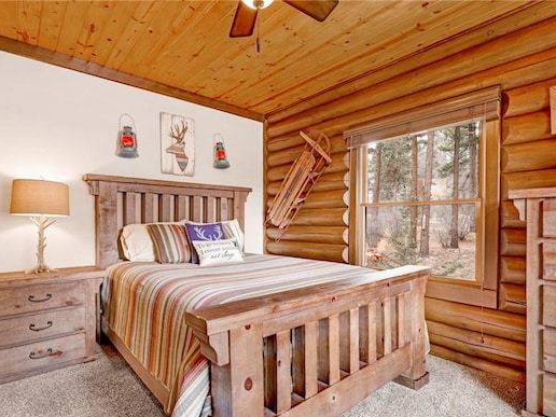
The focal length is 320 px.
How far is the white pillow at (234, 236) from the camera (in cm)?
342.1
